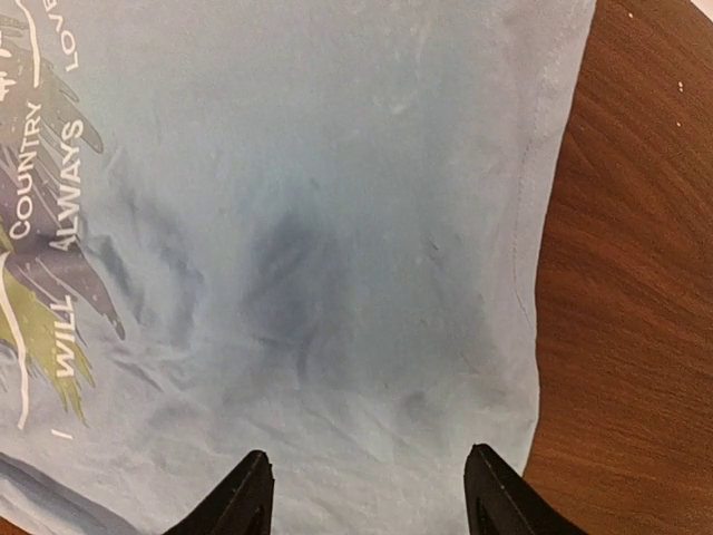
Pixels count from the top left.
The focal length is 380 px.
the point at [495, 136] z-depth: 154 mm
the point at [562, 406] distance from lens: 152 mm
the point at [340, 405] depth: 141 mm
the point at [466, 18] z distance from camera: 155 mm
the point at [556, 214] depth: 156 mm
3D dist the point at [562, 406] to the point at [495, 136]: 128 mm
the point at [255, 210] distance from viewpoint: 142 mm
